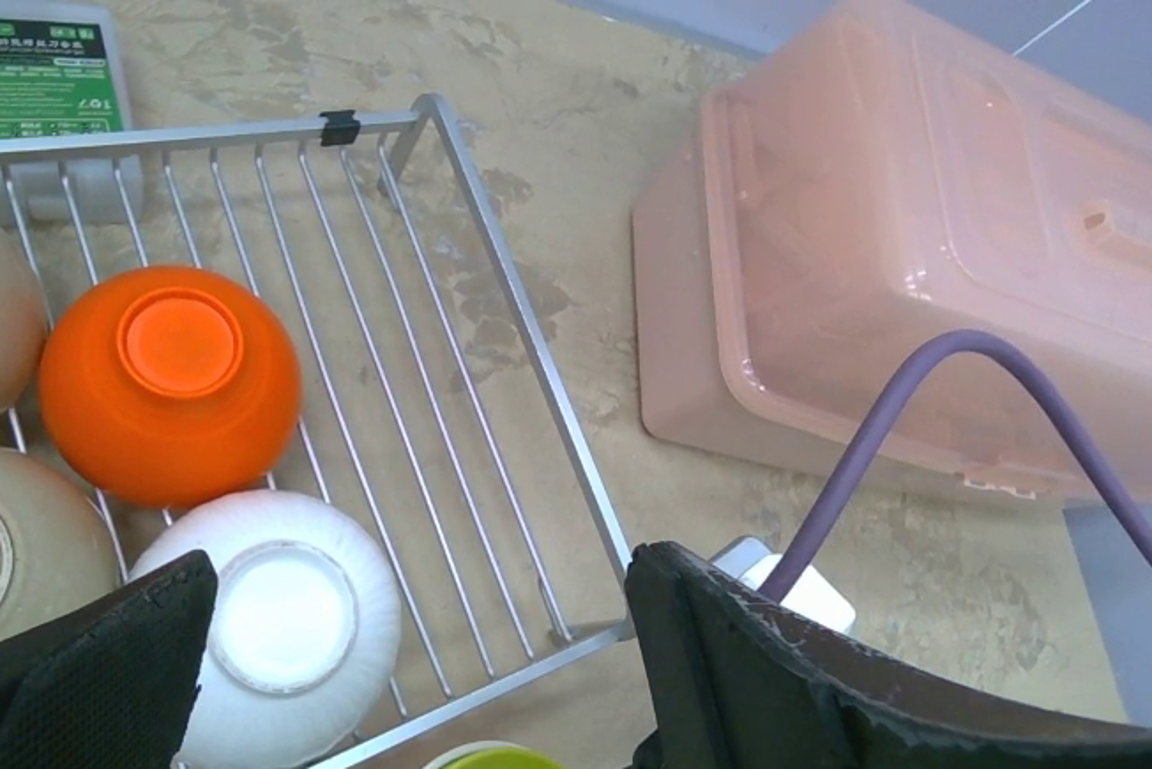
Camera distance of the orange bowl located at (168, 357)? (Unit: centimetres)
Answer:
29.3 cm
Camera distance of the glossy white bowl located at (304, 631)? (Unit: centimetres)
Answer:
27.4 cm
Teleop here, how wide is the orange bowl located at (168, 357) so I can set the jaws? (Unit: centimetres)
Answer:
10.3 cm
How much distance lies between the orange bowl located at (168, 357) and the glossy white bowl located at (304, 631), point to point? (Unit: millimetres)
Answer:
117 mm
